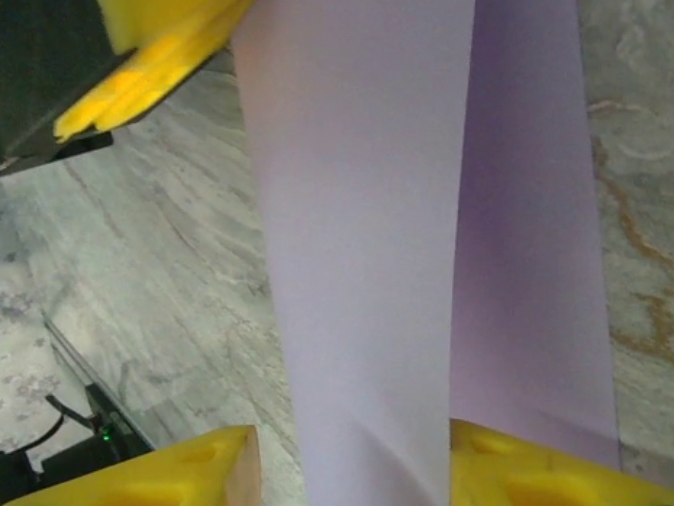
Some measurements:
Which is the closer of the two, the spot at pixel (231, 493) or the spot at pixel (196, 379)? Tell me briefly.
The spot at pixel (231, 493), I think.

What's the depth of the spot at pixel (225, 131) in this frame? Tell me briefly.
The depth is 175 mm.

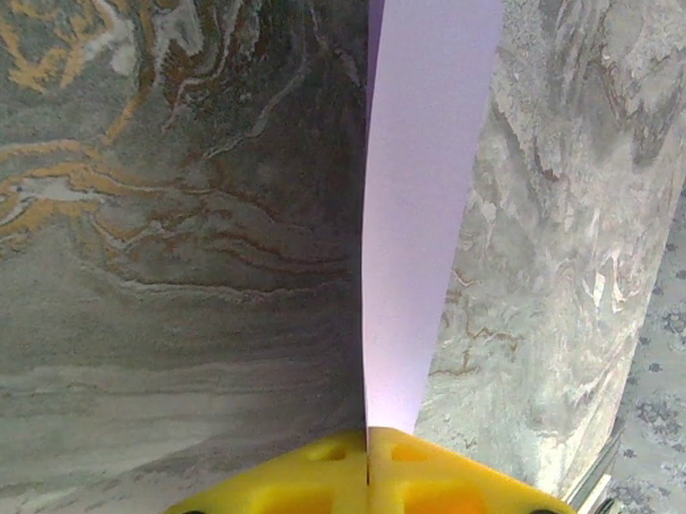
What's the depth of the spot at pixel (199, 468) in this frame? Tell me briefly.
The depth is 110 mm.

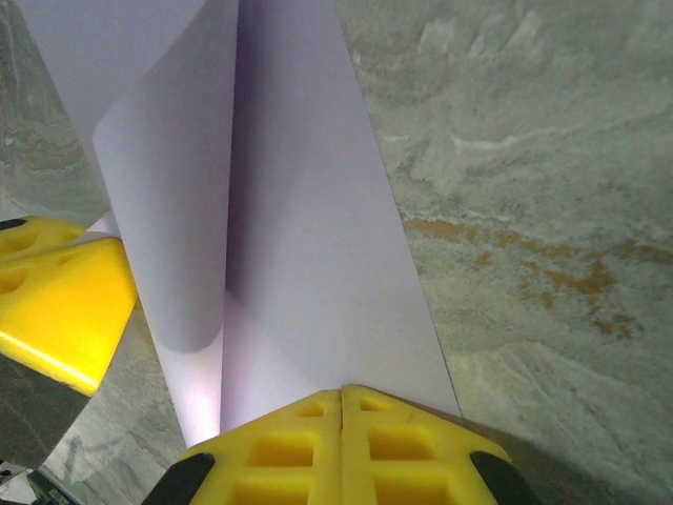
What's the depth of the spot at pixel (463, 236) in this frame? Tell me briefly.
The depth is 65 mm.

